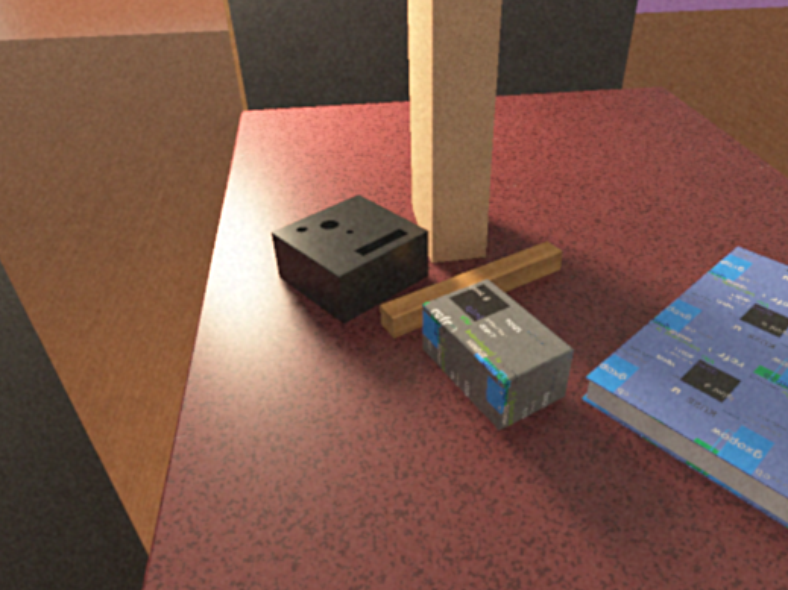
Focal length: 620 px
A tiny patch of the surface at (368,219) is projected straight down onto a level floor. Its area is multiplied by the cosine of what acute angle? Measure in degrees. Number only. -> 0
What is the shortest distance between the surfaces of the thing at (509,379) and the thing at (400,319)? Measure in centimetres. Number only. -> 1.9
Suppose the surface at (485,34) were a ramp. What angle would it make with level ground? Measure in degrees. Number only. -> 90
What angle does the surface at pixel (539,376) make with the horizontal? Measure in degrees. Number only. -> 90
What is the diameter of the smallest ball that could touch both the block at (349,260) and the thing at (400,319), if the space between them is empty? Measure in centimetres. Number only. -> 1.7
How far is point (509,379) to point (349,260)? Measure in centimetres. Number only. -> 13.9
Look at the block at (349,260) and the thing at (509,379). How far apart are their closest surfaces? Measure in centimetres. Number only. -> 5.4
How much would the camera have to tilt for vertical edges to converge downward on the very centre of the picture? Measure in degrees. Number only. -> 53
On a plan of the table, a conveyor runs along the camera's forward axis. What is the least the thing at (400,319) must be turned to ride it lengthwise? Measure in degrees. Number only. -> 61
